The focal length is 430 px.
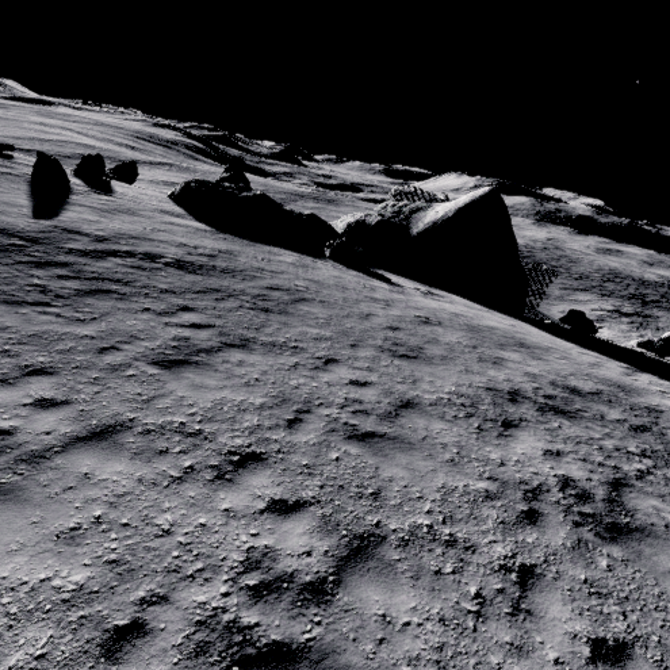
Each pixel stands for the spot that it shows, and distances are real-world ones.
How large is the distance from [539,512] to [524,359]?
25.4 ft

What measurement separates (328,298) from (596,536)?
389 inches

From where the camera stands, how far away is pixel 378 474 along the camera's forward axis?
697cm

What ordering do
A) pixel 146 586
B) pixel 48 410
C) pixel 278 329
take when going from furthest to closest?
pixel 278 329 > pixel 48 410 > pixel 146 586

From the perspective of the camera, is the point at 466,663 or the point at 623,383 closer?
the point at 466,663

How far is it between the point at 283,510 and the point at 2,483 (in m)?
3.50

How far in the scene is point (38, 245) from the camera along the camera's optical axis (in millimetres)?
12898

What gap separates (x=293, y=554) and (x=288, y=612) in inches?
28.4

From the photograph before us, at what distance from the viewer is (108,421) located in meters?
6.66

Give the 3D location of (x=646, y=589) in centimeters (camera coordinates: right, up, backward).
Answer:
(423, -346, -605)

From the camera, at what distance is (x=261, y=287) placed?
14010 mm

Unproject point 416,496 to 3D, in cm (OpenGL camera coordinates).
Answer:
(124, -247, -670)

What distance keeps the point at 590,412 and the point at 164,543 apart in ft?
34.4

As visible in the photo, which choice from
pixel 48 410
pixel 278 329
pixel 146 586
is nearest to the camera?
pixel 146 586

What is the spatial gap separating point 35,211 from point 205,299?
9054 millimetres

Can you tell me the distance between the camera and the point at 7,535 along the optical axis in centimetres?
464

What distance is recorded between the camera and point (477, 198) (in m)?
27.0

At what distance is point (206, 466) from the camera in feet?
20.6

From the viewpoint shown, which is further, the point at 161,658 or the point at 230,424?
the point at 230,424

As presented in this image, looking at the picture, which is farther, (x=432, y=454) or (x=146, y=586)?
(x=432, y=454)

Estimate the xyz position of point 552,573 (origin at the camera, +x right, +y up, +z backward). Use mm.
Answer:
(2917, -3199, -5930)

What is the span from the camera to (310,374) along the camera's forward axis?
951 centimetres

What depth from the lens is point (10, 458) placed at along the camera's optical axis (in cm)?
560
